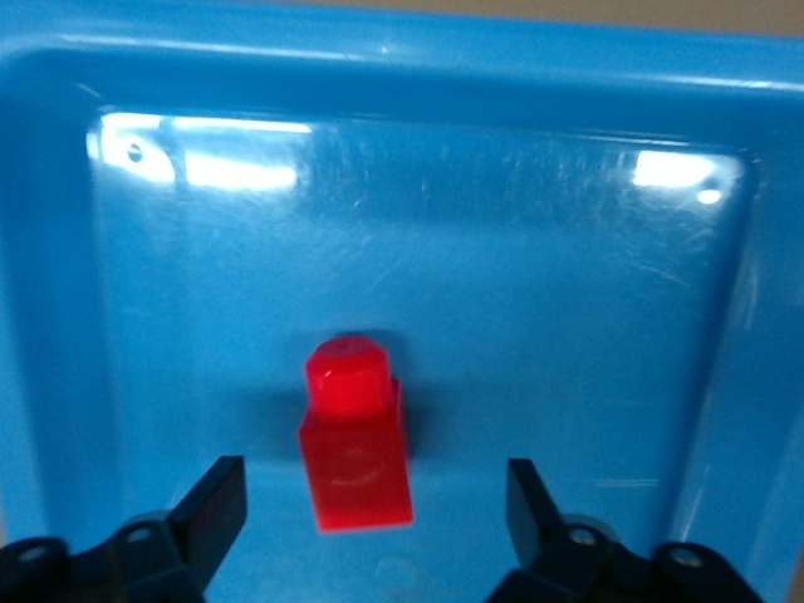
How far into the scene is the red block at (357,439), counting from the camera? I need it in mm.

148

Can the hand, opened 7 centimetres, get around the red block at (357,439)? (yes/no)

Yes

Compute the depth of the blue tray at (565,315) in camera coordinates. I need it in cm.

16.9

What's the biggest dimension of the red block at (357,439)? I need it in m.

0.062

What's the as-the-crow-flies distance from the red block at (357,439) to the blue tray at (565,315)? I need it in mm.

82

